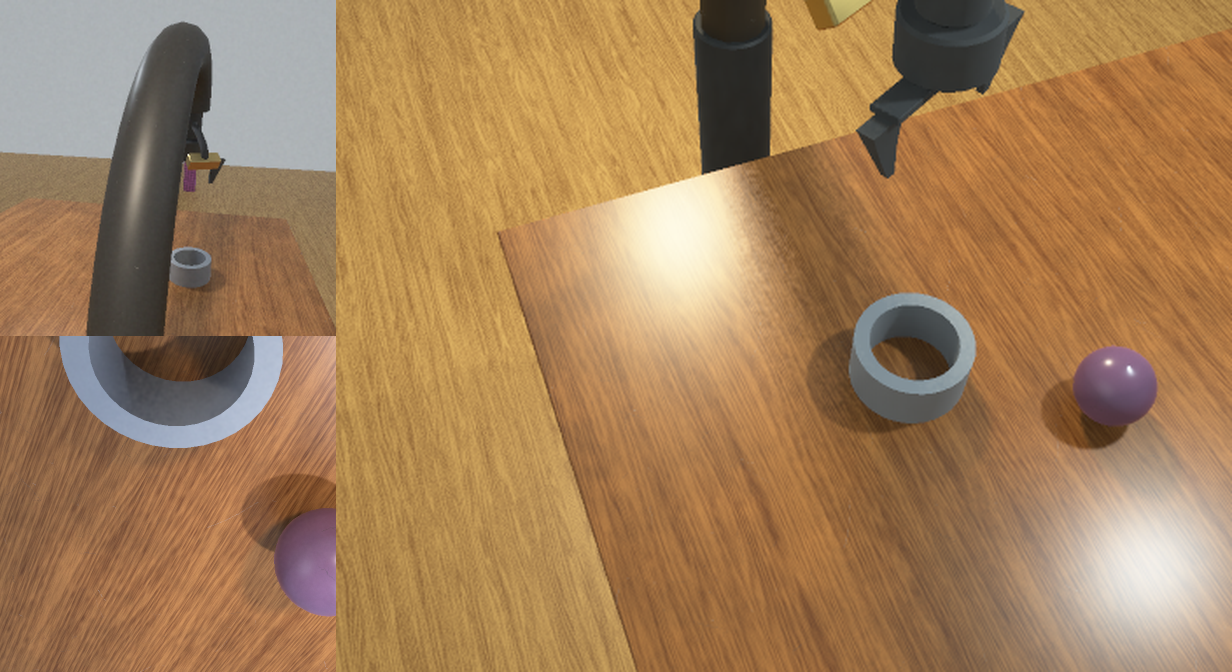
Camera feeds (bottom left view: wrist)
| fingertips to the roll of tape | 23.4cm |
